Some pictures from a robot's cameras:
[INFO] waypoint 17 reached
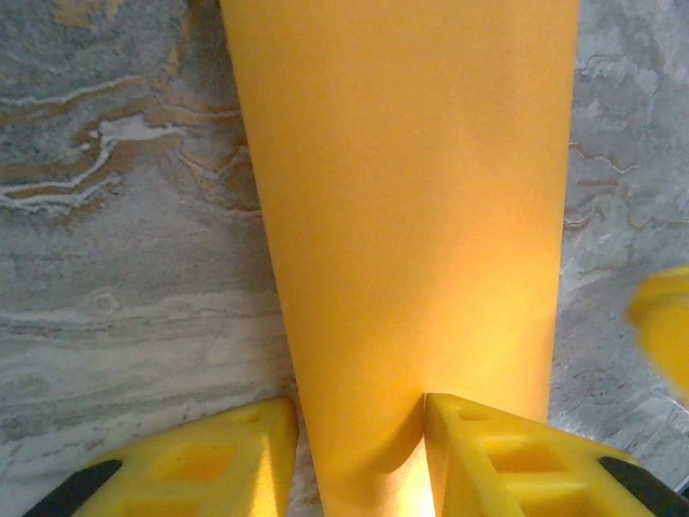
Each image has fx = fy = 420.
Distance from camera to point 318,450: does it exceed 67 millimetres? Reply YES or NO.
YES
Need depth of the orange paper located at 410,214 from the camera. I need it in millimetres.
Roughly 87 millimetres
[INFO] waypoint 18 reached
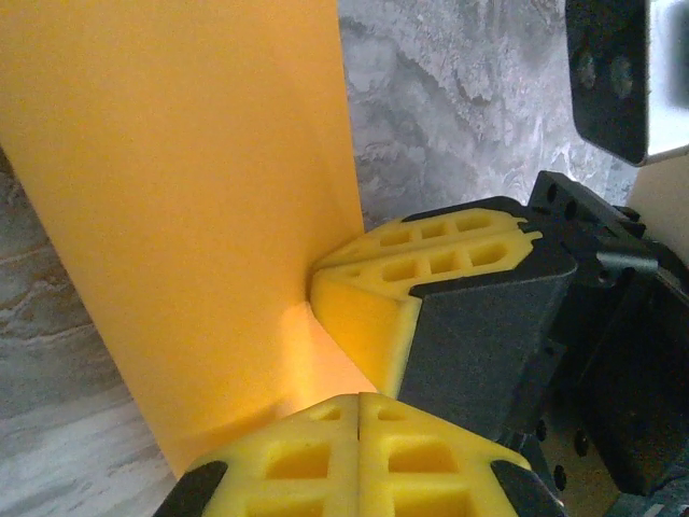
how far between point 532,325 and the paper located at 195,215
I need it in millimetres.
Roughly 85 millimetres
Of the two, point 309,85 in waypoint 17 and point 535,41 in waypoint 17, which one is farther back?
Point 535,41 in waypoint 17
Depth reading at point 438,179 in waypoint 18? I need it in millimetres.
Roughly 181 millimetres
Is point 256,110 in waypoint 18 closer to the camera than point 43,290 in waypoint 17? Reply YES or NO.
NO
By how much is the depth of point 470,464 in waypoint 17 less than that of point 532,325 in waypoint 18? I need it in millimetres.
42 millimetres
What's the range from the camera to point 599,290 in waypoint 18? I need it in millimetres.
Roughly 105 millimetres
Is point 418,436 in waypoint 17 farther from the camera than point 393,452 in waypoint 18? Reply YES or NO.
YES
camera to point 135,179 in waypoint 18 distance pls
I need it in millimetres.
Roughly 82 millimetres
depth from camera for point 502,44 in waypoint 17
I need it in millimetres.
Roughly 90 millimetres
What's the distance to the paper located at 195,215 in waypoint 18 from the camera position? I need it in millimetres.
Roughly 95 millimetres
